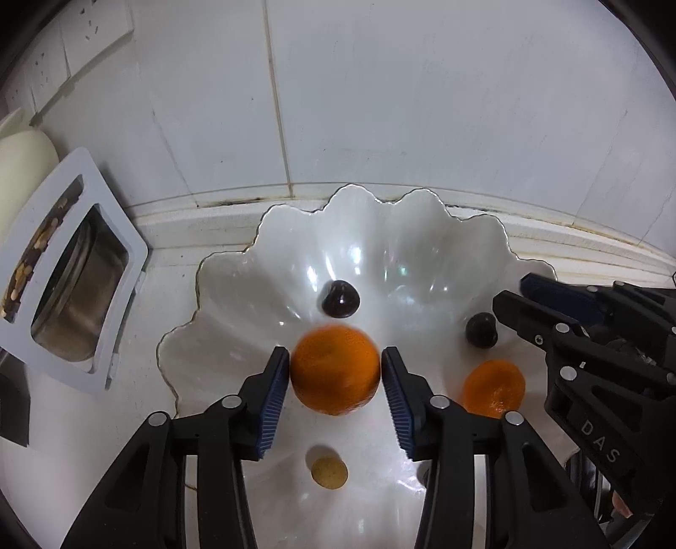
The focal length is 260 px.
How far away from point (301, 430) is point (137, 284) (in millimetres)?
240

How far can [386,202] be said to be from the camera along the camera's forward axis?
203mm

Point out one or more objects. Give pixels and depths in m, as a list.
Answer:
- scalloped white bowl (237, 296): 0.168 m
- orange (336, 370): 0.102 m
- small yellow fruit (330, 473): 0.129 m

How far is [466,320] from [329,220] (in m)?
0.140

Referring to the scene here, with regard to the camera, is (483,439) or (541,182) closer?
(483,439)

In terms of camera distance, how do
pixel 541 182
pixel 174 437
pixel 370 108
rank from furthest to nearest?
pixel 541 182 → pixel 370 108 → pixel 174 437

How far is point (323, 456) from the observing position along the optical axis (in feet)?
0.459

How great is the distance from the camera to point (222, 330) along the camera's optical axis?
15.8 centimetres

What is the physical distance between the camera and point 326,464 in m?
0.133

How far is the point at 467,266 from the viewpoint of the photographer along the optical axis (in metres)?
0.203

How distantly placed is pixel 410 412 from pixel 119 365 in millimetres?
273

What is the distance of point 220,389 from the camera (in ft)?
0.470

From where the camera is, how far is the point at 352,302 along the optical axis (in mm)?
196

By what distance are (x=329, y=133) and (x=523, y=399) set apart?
0.257m

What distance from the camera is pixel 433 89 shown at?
0.138 metres

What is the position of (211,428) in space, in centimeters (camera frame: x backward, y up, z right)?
(-6.3, -4.2, -3.7)

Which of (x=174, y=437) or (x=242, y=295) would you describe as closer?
(x=174, y=437)

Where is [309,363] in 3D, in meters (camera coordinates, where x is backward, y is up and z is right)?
(-0.104, -0.032, -0.011)
